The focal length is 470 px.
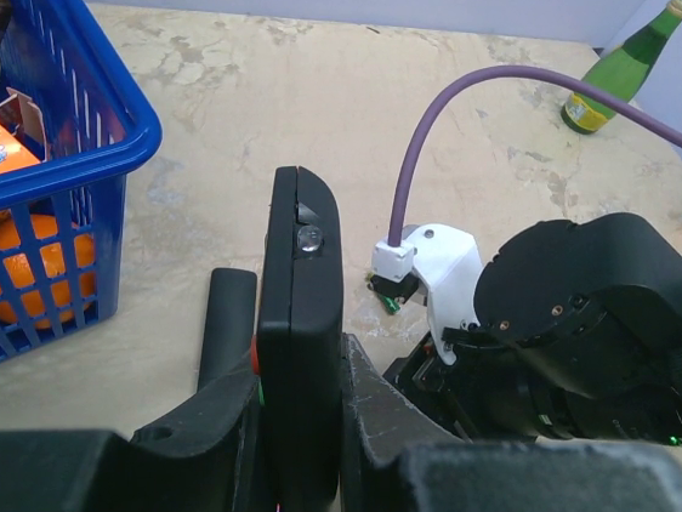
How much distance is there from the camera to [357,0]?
2.092ft

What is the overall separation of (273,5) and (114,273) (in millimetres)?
461

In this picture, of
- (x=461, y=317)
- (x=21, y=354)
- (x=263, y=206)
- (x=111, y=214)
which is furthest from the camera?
(x=263, y=206)

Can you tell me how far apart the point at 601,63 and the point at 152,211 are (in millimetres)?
595

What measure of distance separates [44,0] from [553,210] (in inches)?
20.91

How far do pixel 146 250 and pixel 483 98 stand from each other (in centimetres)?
49.1

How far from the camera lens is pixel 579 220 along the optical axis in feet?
1.883

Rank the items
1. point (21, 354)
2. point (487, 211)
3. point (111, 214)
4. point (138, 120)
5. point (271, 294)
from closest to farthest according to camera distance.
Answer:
1. point (271, 294)
2. point (138, 120)
3. point (111, 214)
4. point (21, 354)
5. point (487, 211)

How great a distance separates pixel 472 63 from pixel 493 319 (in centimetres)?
60.3

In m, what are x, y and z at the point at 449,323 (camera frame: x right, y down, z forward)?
(0.062, 0.038, 0.269)

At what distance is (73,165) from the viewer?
0.179m

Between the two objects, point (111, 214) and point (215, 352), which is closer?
point (111, 214)

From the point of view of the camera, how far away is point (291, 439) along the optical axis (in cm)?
8.6

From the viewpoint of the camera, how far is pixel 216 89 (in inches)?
20.34

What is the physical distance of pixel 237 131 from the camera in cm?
49.2

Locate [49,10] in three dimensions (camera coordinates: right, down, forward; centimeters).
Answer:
(-14.9, -12.5, 23.9)

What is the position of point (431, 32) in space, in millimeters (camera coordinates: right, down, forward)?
(135, -334, 708)

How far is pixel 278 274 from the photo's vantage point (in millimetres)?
78

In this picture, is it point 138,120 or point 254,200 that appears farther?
point 254,200

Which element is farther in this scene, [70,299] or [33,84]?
[33,84]

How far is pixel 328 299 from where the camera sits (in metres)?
0.075

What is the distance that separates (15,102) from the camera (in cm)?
27.4

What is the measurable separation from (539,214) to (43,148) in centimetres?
49.8
